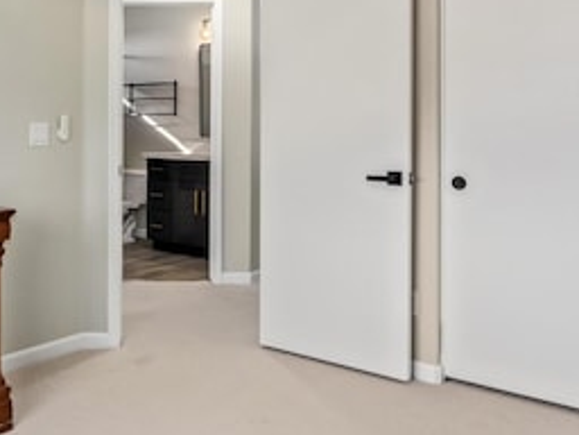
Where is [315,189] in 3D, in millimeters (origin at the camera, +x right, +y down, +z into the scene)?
(109, -144, 3790)

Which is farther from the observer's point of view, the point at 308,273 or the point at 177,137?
the point at 177,137

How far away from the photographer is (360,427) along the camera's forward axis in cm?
309

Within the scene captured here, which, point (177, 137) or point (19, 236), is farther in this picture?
point (177, 137)

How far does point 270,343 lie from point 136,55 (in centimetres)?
400

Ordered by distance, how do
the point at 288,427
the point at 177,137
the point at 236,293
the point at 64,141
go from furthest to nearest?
the point at 177,137 > the point at 236,293 > the point at 64,141 > the point at 288,427

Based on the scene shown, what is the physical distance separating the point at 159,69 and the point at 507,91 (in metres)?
4.33

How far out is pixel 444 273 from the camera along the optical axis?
3.64 metres

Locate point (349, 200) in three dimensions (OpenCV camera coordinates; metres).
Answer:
(0.26, -0.09, 3.70)

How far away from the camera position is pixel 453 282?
3.62 m

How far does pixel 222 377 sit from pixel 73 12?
6.17 ft

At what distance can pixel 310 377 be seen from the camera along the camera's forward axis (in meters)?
3.62

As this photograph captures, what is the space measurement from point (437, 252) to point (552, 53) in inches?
38.6

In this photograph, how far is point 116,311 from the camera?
12.6 feet

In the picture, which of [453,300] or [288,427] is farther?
[453,300]

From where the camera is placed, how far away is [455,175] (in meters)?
3.55

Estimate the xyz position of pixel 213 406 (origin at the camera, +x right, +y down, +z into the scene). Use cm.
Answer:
(-32, 76, 316)

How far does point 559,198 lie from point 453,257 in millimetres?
512

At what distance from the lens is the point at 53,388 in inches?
127

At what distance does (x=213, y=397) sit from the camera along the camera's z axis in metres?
3.26

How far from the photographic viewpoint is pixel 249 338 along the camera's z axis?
4165mm

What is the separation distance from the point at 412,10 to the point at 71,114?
5.52 feet

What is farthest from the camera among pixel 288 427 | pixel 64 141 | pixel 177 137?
pixel 177 137
